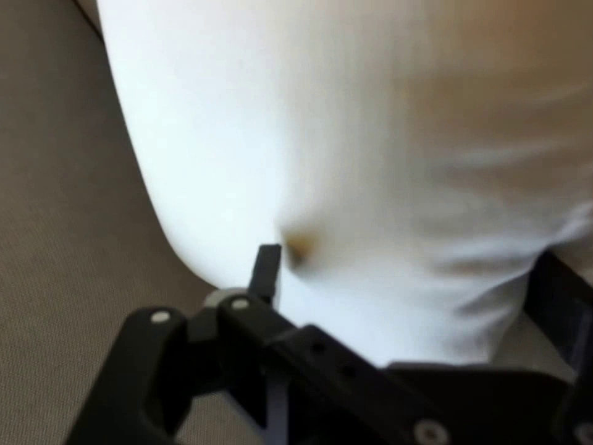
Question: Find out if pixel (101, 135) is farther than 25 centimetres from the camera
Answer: yep

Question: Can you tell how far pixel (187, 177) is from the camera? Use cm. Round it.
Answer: Pixel (187, 177) lies at roughly 20 centimetres from the camera.

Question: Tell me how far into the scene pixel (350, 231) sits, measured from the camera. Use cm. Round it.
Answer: Pixel (350, 231) appears at a camera distance of 14 centimetres.

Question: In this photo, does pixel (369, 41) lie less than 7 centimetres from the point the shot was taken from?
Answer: nope

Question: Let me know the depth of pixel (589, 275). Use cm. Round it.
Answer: In this image, the depth of pixel (589, 275) is roughly 14 centimetres.

